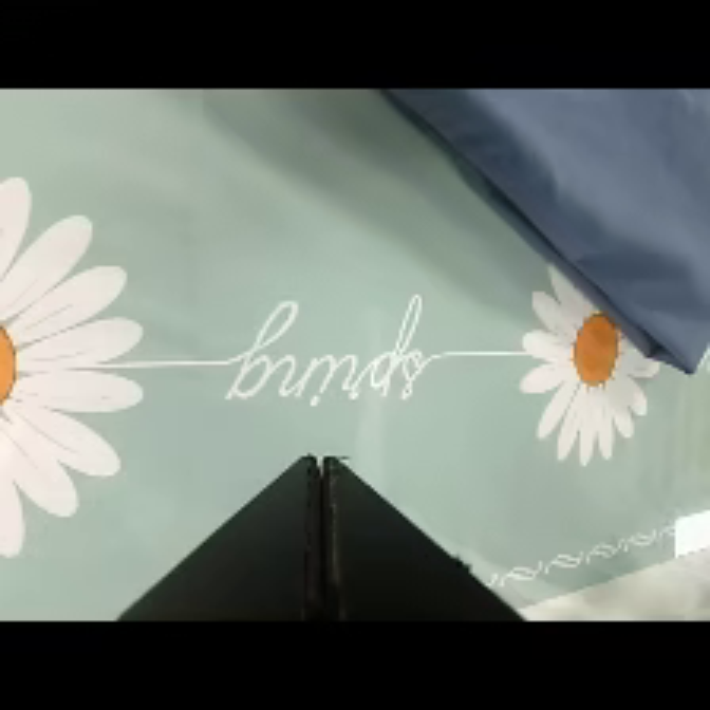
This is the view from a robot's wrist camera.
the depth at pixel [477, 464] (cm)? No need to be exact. 36 cm
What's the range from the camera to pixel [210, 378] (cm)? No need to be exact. 28 cm
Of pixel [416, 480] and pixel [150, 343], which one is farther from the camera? pixel [416, 480]
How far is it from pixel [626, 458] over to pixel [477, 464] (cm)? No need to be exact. 12 cm
